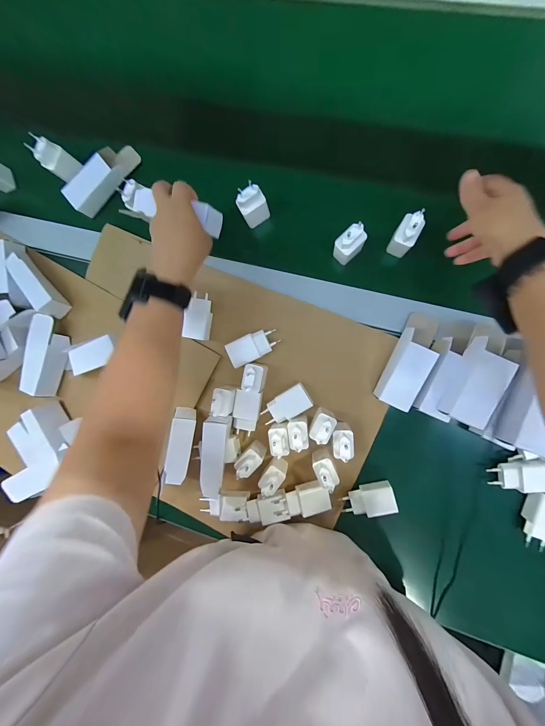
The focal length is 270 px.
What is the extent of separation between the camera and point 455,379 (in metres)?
0.351

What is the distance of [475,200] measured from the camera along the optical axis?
11.76 inches

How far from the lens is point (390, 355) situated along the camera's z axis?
1.309 ft

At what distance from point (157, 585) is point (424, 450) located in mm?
471

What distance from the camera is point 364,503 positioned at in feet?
1.303

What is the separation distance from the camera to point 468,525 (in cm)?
42.0

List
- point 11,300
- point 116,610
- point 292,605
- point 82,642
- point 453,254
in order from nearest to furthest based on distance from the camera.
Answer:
point 82,642 < point 116,610 < point 292,605 < point 453,254 < point 11,300

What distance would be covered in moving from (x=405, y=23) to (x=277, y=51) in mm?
267

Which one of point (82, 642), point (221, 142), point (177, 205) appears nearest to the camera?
point (82, 642)

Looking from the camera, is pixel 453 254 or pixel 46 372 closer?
pixel 453 254

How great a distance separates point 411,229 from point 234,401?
335mm

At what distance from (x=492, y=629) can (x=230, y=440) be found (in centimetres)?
43.4

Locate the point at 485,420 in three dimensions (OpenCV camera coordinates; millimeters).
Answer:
(260, 70, 334)

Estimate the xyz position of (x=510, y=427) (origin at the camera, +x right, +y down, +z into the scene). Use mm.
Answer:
(287, 78, 330)

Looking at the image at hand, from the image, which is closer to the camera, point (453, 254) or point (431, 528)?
point (453, 254)

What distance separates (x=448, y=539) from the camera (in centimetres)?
43.3

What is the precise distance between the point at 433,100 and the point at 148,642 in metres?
0.974

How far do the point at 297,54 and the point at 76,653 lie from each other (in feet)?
3.130

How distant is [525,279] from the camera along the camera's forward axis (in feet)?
0.819

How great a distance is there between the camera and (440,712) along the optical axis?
136 mm

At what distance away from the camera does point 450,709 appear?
0.136 meters

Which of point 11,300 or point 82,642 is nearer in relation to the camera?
point 82,642

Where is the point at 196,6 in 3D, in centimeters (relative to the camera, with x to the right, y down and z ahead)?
(-13.9, -65.3, 50.1)
